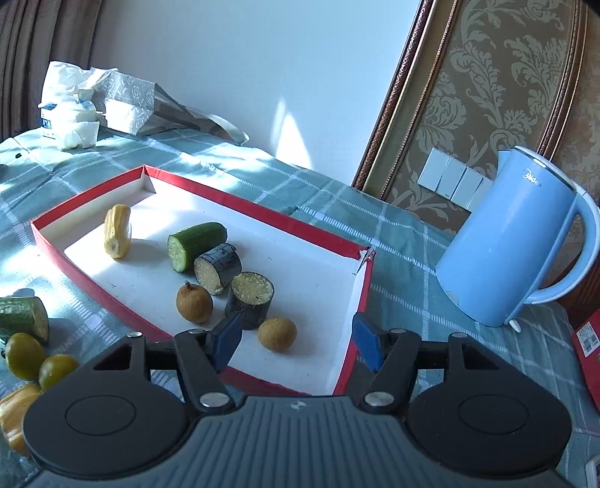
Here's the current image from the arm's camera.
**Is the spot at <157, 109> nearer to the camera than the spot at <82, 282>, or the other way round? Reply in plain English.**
The spot at <82, 282> is closest.

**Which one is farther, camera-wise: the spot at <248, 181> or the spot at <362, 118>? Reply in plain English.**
the spot at <362, 118>

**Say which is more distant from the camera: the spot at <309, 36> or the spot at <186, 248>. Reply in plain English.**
The spot at <309, 36> is more distant.

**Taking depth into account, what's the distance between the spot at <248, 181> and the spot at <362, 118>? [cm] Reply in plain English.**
They're about 34.4 centimetres apart.

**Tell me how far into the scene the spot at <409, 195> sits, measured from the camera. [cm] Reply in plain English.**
Close to 58.7 centimetres.

